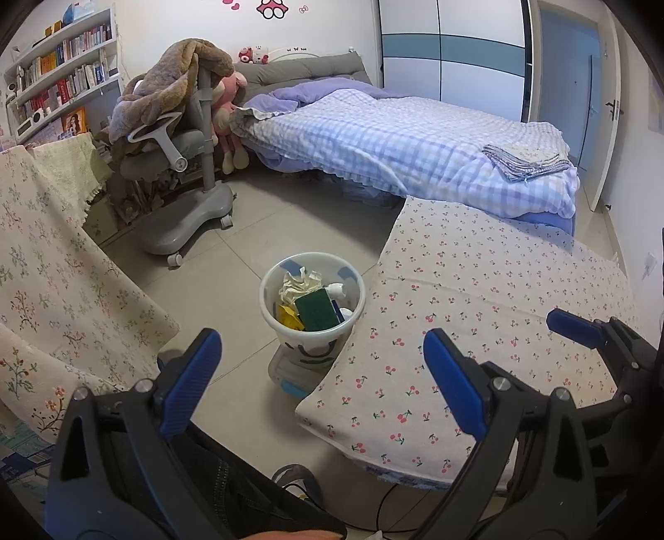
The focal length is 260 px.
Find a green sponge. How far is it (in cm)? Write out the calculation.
Location: (316, 312)
Edge pixels: (300, 318), (332, 305)
Span in pixels = √((332 - 300)² + (318 - 305)²) = 35 px
Physical span ≈ 6.0 cm
Distance = focal length × physical span / span in pixels = 260 × 6.0 / 35 = 44.6 cm
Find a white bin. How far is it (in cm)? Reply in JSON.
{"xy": [312, 349], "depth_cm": 43.2}
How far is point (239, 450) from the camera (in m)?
0.469
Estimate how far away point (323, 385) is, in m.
0.319
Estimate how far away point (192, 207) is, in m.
1.143
